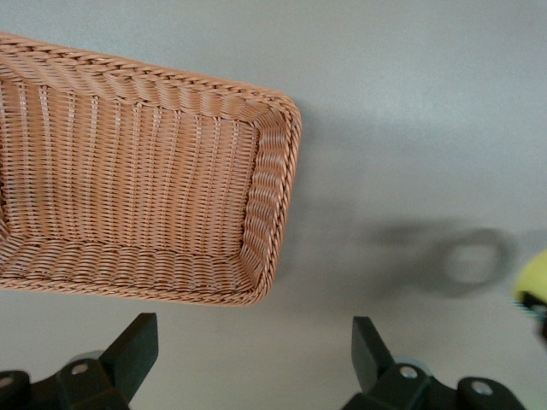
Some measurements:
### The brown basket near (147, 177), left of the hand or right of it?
left

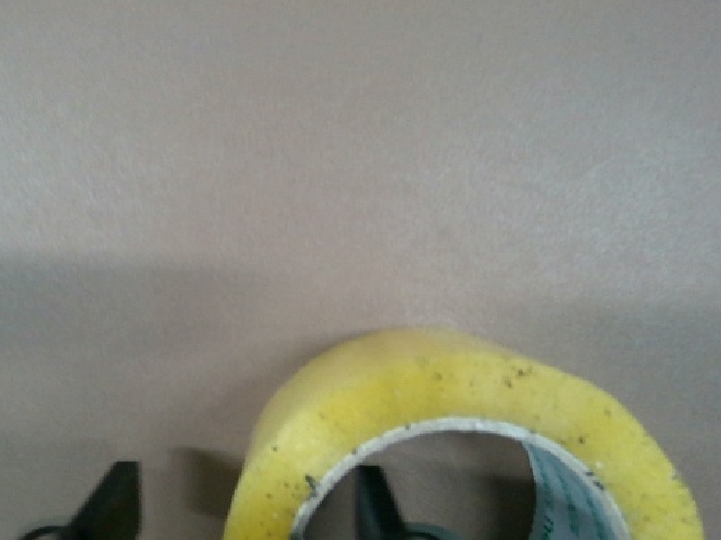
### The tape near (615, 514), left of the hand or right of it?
right

